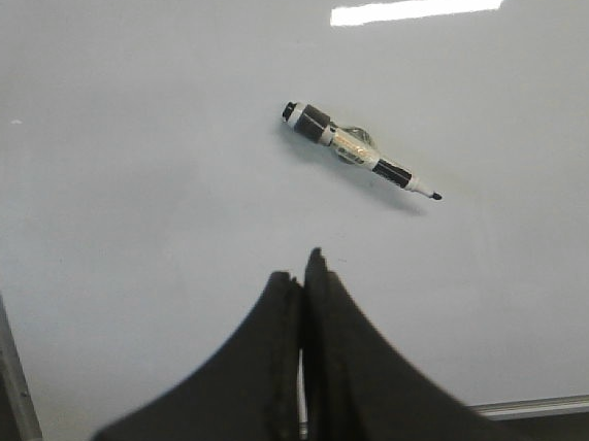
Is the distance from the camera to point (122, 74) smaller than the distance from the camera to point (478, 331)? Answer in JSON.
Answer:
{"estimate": true}
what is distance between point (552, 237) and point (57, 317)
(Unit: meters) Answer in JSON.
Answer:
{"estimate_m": 0.428}
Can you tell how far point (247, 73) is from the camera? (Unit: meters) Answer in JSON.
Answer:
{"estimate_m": 0.384}
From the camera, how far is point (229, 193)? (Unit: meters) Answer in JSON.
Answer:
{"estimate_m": 0.414}
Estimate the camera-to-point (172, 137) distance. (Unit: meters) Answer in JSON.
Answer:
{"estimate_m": 0.400}
